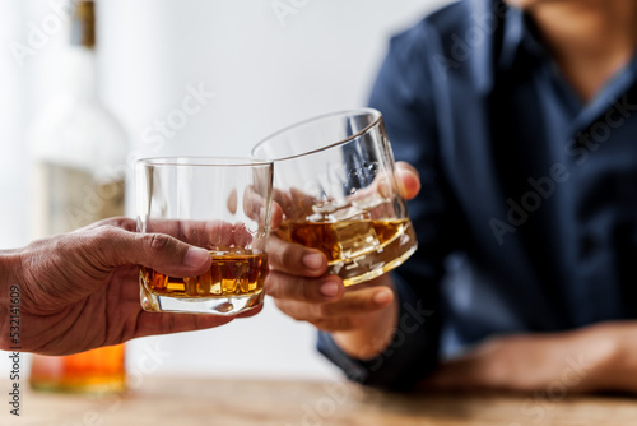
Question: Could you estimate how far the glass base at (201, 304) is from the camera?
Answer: 26.3 inches.

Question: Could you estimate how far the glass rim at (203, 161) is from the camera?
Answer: 29.2 inches.

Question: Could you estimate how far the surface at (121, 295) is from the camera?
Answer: 29.6 inches.

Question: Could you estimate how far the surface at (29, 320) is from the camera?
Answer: 27.8 inches.

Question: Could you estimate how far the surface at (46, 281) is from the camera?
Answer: 26.4 inches.

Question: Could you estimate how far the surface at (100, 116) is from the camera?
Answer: 40.8 inches.

